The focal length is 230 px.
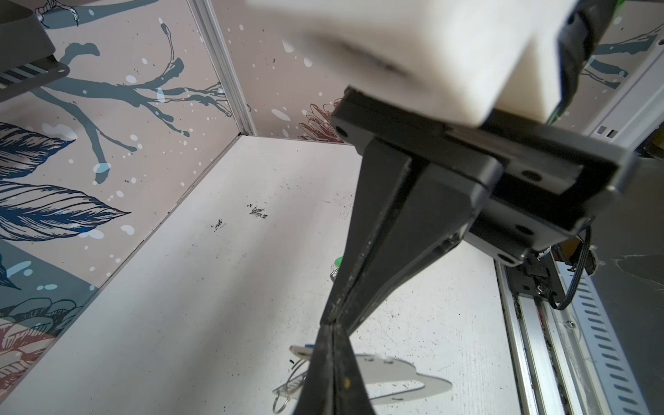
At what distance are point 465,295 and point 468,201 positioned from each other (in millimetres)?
384

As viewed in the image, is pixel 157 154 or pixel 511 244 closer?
pixel 511 244

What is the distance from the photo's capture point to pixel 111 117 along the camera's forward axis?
1.563 feet

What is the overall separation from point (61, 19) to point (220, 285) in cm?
49.9

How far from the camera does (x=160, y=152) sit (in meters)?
0.580

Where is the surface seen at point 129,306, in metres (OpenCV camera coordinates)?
(-0.370, 0.179, 0.429)

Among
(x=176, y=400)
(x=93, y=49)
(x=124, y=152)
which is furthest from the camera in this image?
(x=124, y=152)

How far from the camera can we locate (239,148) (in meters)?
0.739

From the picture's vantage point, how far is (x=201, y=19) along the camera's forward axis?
61.0 centimetres

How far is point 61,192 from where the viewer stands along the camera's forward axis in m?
0.420

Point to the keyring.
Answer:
(395, 372)

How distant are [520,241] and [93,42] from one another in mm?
686

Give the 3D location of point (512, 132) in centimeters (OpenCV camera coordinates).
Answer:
(6.0, -2.1, 7.7)

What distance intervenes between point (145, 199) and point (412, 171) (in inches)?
26.09

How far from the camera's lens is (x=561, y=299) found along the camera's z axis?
14.05 inches

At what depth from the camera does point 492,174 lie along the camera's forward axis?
0.074 metres

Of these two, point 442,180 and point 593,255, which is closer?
point 442,180

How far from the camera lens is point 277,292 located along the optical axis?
418 millimetres
